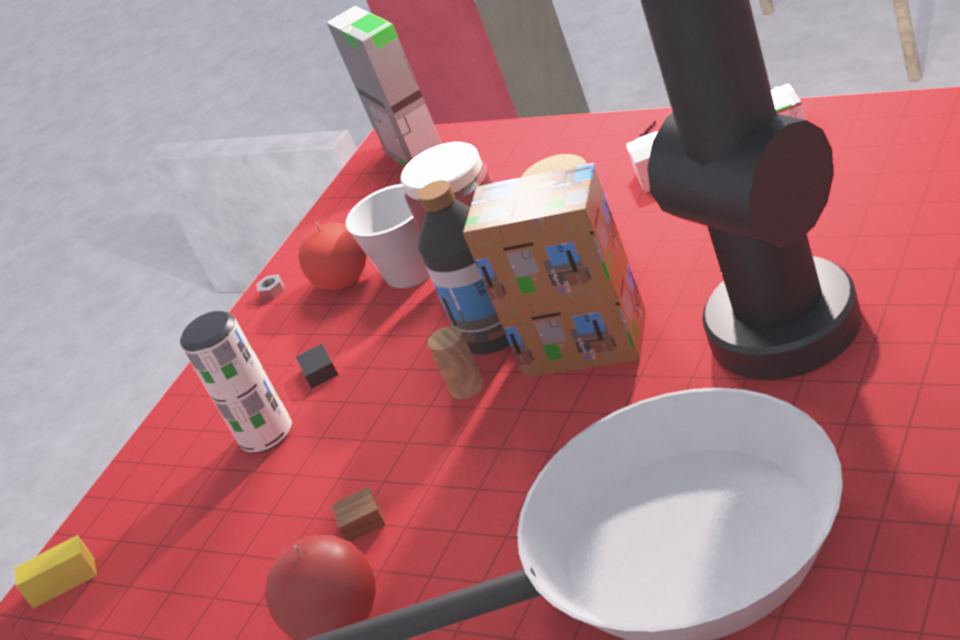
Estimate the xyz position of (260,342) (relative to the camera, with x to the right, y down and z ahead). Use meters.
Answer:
(-0.225, 0.023, 1.516)

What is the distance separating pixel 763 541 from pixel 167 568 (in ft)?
1.717

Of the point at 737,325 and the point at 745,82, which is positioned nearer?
the point at 745,82

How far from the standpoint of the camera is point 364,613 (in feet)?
3.659

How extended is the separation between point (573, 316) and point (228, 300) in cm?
208.3

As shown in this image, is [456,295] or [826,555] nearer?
[826,555]

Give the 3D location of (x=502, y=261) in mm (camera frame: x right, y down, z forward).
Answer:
(19, -49, 1240)

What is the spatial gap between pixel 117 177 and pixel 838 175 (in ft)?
9.472

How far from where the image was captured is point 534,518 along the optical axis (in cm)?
111.8

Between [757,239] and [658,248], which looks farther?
[658,248]

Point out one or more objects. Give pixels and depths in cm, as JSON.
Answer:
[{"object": "bottle", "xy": [457, 270], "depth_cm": 131.0}, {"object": "box", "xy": [384, 84], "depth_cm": 160.8}]

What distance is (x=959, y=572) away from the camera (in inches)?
39.04

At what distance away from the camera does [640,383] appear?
125.9 centimetres

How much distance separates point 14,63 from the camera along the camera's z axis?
195.65 inches

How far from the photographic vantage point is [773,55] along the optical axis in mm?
3280

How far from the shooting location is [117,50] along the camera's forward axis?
186.20 inches

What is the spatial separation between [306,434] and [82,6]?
420.7cm

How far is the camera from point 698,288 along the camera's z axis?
133.6 cm
